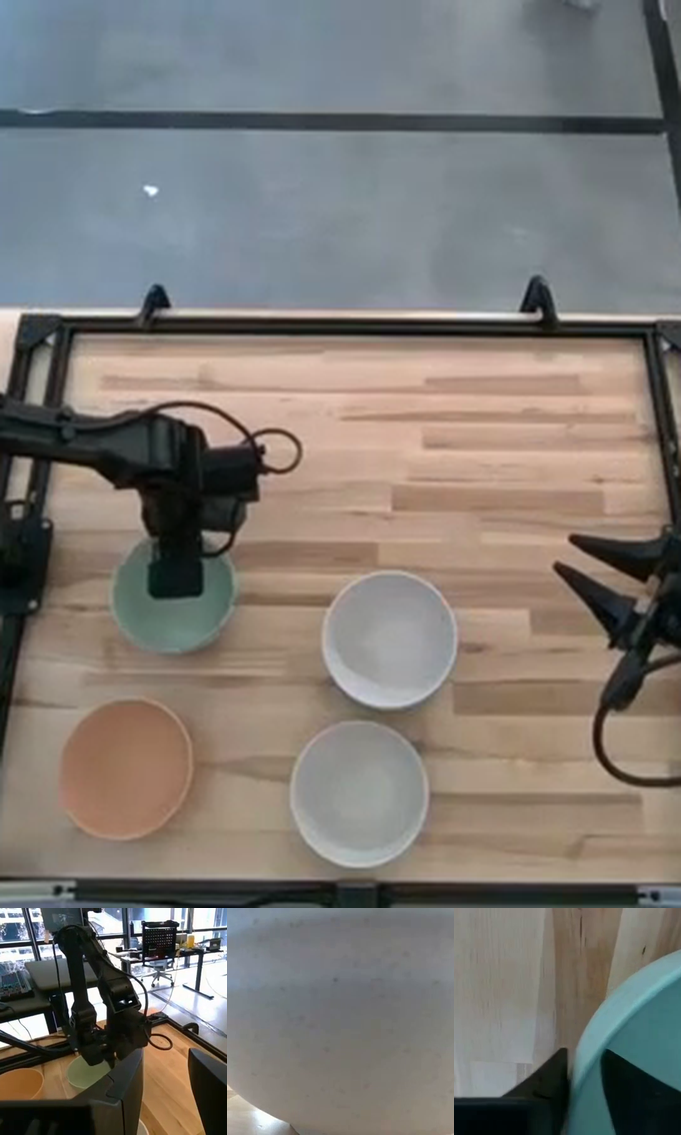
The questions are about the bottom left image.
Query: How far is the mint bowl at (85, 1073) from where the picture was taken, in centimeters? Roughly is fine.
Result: 63 centimeters
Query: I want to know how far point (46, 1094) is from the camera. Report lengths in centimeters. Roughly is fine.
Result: 62 centimeters
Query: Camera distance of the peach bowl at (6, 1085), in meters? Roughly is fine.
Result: 0.61 meters
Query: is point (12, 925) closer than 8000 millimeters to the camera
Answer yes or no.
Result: yes
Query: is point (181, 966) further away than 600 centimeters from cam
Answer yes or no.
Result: no
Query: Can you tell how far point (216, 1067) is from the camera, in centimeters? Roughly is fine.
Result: 7 centimeters
